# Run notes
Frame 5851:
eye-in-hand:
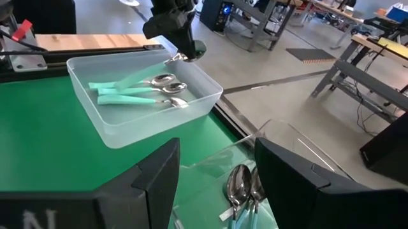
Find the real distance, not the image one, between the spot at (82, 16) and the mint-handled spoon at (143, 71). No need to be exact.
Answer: 255 centimetres
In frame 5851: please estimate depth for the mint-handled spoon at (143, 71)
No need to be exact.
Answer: 47 centimetres
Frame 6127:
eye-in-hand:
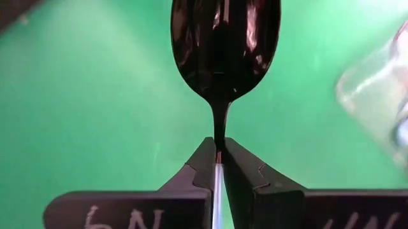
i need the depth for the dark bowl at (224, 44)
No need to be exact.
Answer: 9 centimetres
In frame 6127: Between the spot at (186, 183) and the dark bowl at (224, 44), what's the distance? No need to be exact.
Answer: 6 centimetres
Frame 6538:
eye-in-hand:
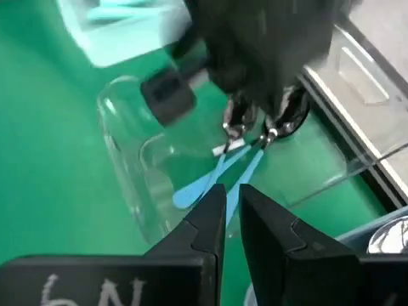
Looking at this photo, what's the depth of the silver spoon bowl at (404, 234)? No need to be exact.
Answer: 23 centimetres
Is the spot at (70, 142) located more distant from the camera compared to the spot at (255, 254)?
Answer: yes
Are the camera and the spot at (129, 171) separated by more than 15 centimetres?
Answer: yes
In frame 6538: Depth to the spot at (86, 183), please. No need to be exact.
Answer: 32 centimetres
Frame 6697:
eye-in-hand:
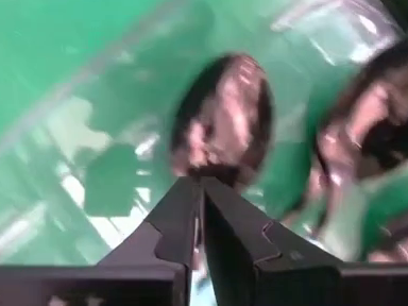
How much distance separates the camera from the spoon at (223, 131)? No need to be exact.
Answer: 13 centimetres
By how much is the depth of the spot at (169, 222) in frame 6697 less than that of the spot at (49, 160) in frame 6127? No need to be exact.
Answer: 20 centimetres
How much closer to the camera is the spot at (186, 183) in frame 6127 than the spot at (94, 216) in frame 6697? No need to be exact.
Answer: 10 centimetres
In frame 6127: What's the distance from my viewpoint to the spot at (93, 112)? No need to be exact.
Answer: 28 centimetres
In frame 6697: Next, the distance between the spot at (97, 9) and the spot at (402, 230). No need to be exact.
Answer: 17 centimetres
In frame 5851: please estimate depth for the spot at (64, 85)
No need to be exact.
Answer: 41 centimetres
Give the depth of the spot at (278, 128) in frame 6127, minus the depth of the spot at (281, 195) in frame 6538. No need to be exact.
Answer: -7 centimetres
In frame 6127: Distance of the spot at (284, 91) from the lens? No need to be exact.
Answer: 25 centimetres
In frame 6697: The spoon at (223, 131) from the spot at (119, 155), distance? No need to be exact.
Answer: 6 centimetres
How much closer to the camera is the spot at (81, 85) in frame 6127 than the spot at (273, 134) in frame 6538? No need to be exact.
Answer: 5 centimetres
